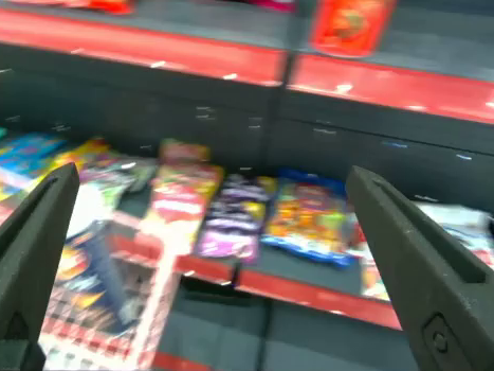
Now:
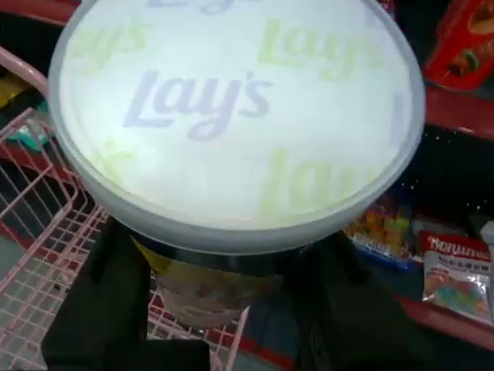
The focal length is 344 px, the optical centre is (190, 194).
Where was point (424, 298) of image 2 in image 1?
[363, 291]
